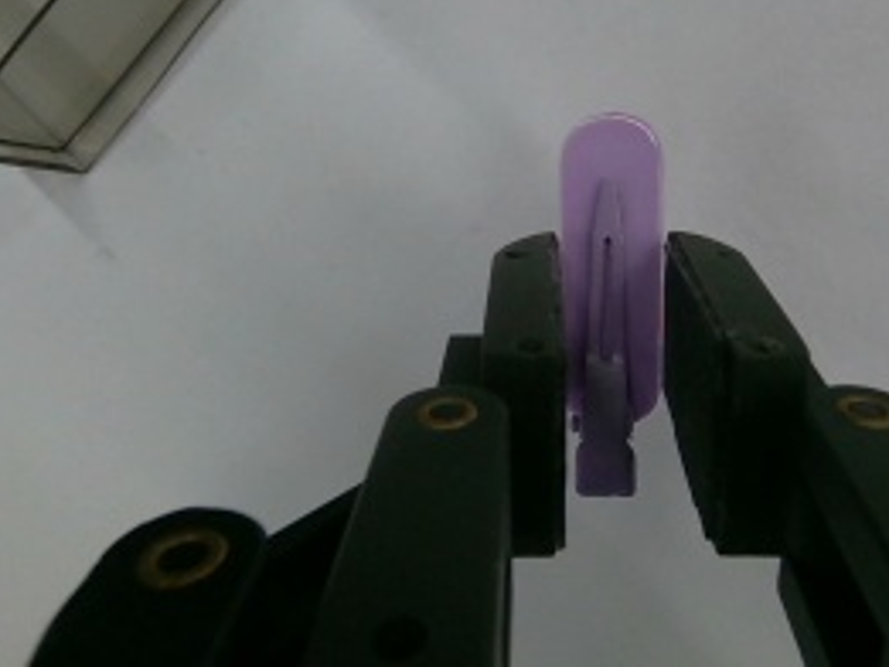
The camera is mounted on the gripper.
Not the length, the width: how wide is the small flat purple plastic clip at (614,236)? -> The width of the small flat purple plastic clip at (614,236) is 0.5 in.
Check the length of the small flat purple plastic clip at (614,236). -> The estimated length of the small flat purple plastic clip at (614,236) is 1.8 in.
